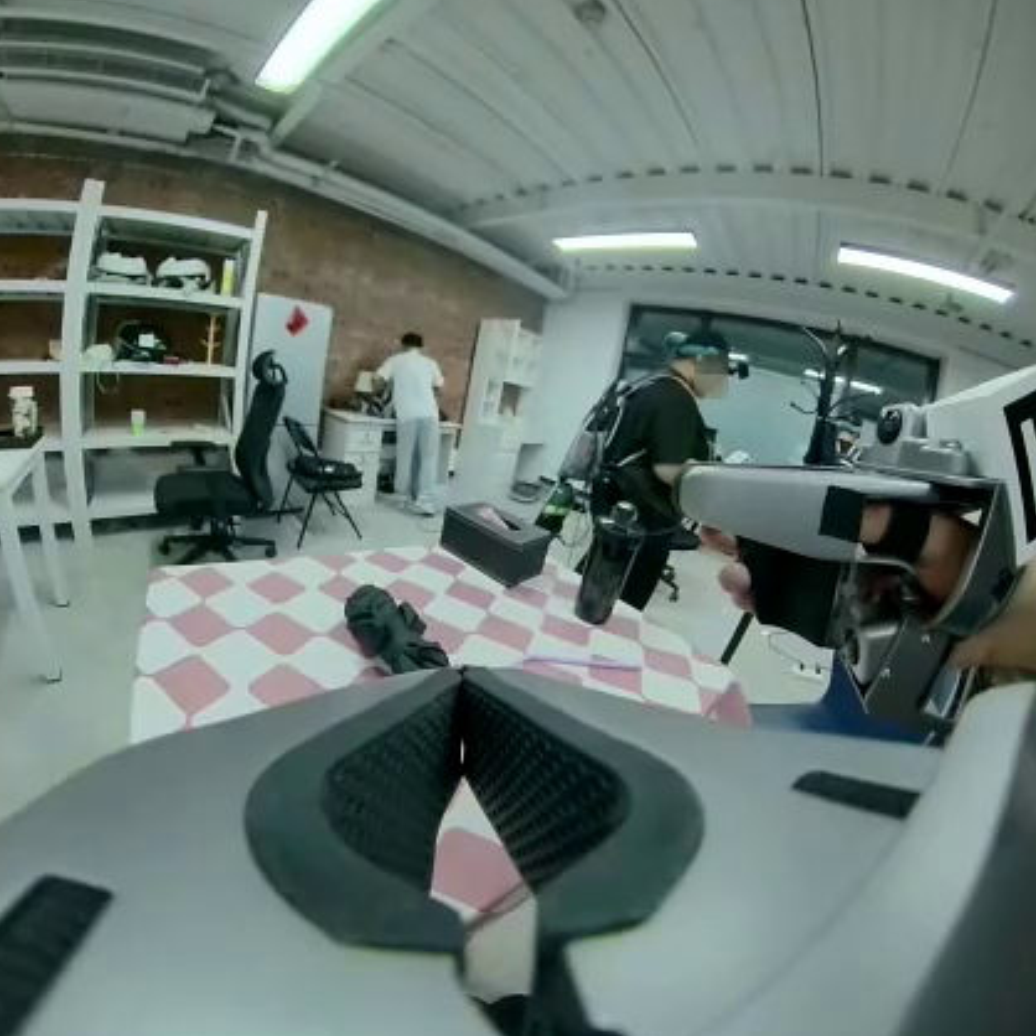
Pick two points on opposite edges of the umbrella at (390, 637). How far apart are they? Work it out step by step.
Physical size ≈ 8.6 cm
Edges: (372, 656), (416, 613)
Size in pixels = √((416 − 372)² + (656 − 613)²) = 62 px
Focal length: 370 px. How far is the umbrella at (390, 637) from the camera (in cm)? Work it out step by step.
Depth = focal length × physical size / size in pixels = 370 × 8.6 / 62 = 51.3 cm
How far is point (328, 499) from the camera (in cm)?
297.4
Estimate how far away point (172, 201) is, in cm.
192.7
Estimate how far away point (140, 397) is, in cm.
219.3
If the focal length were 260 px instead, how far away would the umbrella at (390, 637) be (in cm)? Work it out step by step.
Depth = focal length × physical size / size in pixels = 260 × 8.6 / 62 = 36.1 cm
